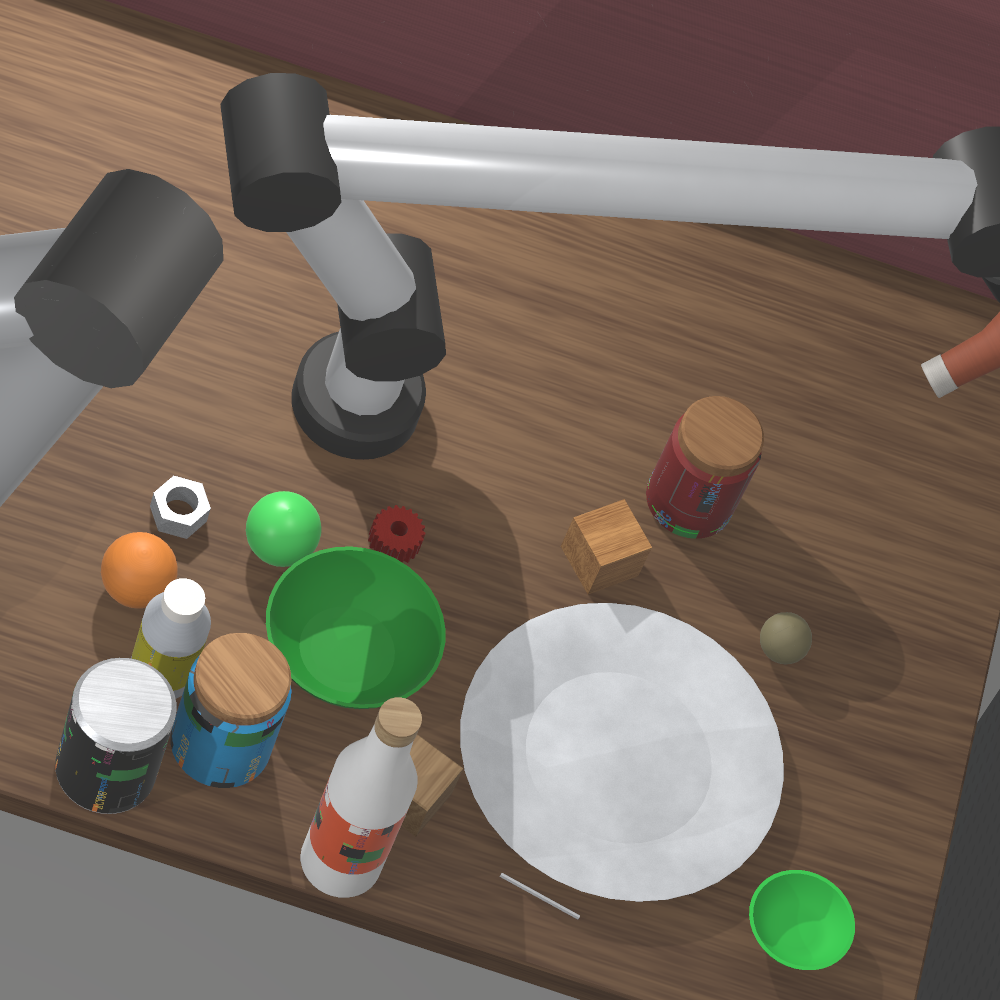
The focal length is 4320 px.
Input: I want to know how far the bottle at x=174, y=632 is from the camera.
Output: around 10.2 feet
Input: Depth estimate for the point at x=589, y=444, please.
Output: around 11.0 feet
Input: Estimate the camera's range to the point at x=802, y=968.
Output: around 10.3 feet
Input: depth of the gear at x=400, y=527
Output: around 10.8 feet
Input: Give me the depth of the jar at x=705, y=467.
Output: around 10.7 feet
Input: distance from camera to the ball at x=138, y=568?
Output: around 10.4 feet
Input: Estimate the distance from the camera to the point at x=241, y=360.
Output: around 11.0 feet
Input: Quick one: depth of the point at x=225, y=704?
Output: around 10.0 feet
